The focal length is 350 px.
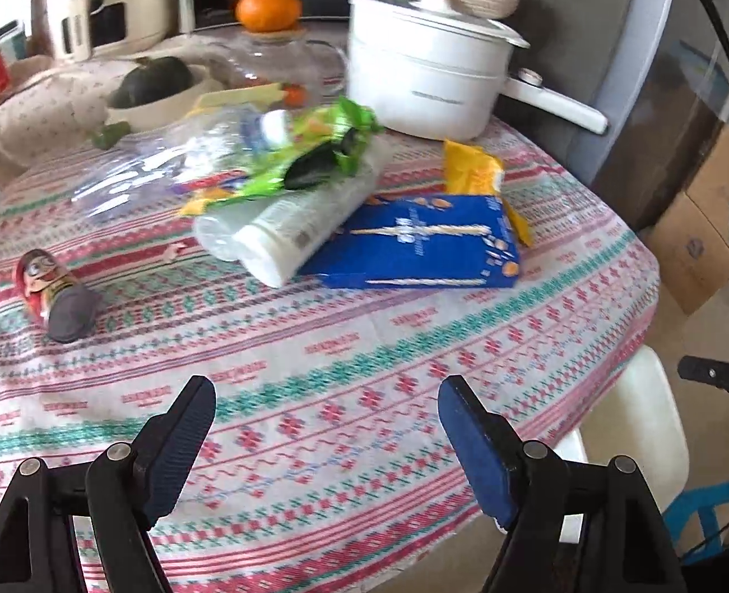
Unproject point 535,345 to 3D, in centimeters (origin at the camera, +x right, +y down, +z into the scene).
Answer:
(14.7, 4.2, 26.7)

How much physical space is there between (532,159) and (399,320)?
0.356m

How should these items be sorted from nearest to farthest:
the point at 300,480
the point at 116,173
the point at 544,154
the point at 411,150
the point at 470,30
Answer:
the point at 300,480, the point at 116,173, the point at 470,30, the point at 411,150, the point at 544,154

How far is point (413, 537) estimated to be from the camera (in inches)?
7.27

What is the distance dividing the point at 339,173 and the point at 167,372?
0.185 metres

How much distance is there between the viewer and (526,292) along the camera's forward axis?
0.977 feet

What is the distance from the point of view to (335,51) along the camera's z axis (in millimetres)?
379

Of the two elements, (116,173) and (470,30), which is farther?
(470,30)

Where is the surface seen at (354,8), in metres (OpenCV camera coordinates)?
(-0.001, -0.350, 0.311)

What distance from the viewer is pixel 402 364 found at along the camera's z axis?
240mm

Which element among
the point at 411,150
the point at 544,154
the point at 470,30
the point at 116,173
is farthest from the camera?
the point at 544,154

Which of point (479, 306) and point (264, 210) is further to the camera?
point (479, 306)

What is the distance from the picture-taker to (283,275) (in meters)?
0.226

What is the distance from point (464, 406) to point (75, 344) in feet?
0.894

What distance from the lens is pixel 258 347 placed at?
0.229 metres

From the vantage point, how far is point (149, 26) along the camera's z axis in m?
0.352

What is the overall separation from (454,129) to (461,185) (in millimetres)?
117

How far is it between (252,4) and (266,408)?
426 mm

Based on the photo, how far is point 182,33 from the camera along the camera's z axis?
16.05 inches

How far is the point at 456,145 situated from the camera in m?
0.325

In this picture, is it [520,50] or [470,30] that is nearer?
[470,30]

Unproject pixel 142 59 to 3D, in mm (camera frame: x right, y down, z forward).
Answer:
(-264, -293, 280)

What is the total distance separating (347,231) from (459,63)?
246 mm
